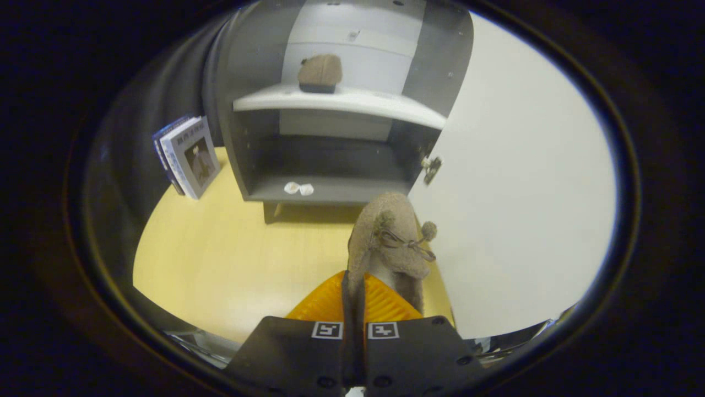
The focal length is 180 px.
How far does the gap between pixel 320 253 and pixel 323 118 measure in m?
0.426

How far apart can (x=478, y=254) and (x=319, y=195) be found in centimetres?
28.7

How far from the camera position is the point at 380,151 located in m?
0.493

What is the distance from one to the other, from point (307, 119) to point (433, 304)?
642 millimetres

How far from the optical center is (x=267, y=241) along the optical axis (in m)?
0.353

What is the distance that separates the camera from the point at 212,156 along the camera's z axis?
1.337 ft

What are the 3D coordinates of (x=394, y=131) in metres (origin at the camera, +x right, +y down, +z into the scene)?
(0.111, -0.260, 0.502)

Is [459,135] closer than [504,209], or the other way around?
[504,209]

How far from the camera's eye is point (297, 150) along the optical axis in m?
0.421

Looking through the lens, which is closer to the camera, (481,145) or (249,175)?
(481,145)

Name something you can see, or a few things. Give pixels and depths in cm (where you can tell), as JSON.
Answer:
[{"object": "metal hinge", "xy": [432, 169], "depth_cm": 29.7}, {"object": "cabinet door", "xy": [523, 193]}, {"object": "shoe cabinet", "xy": [330, 110]}, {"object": "wooden table", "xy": [221, 259], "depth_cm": 29.3}]

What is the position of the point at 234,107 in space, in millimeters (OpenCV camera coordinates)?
(-169, -155, 167)

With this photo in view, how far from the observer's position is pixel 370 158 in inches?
17.87

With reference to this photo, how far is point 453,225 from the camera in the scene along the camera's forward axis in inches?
9.96

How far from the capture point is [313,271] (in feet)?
1.091

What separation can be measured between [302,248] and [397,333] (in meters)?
0.334

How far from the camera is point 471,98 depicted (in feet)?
0.621

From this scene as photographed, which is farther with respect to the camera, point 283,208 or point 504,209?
point 283,208
